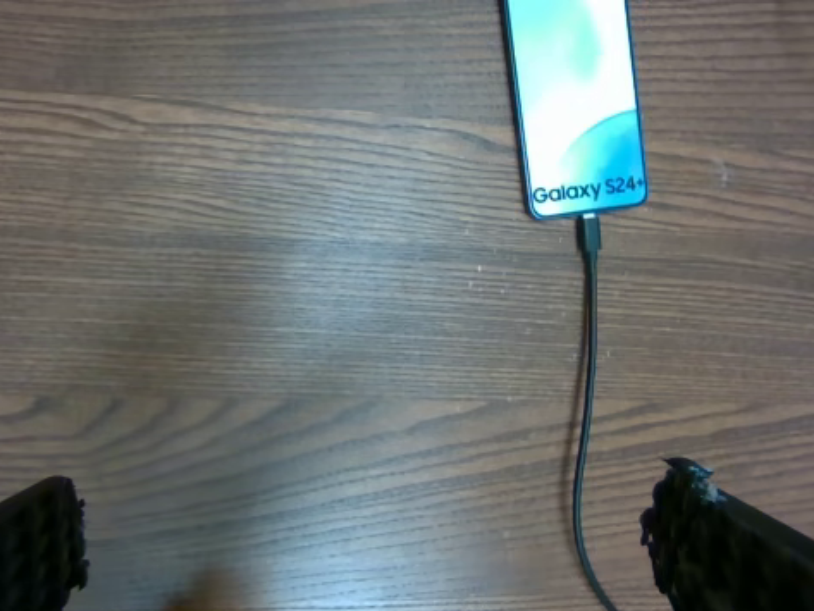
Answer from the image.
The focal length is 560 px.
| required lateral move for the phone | Right. |
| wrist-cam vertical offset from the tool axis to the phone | 5.6cm up. |
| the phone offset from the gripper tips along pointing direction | 28.3cm. |
